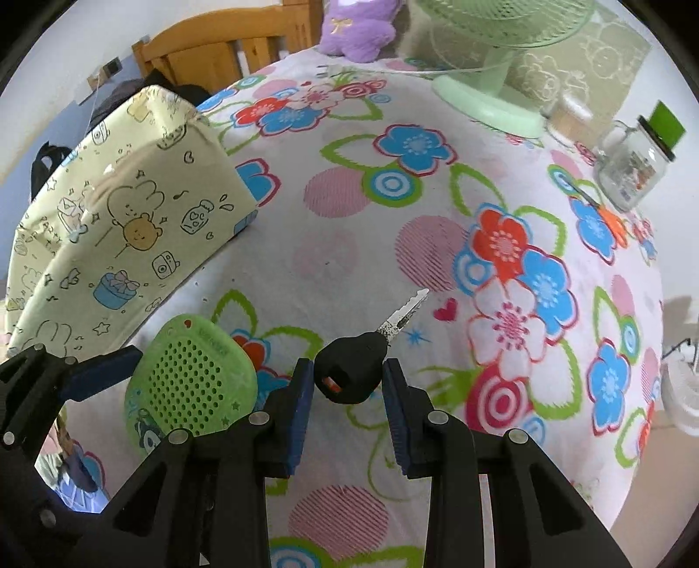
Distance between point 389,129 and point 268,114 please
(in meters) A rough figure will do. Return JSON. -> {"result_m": 0.14}
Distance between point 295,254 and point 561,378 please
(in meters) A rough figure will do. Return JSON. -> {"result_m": 0.22}
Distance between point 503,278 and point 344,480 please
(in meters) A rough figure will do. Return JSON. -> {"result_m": 0.17}
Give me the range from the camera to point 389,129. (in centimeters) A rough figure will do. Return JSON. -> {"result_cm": 23}
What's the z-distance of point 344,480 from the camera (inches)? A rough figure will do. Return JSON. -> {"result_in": 5}
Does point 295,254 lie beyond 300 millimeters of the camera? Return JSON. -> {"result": false}
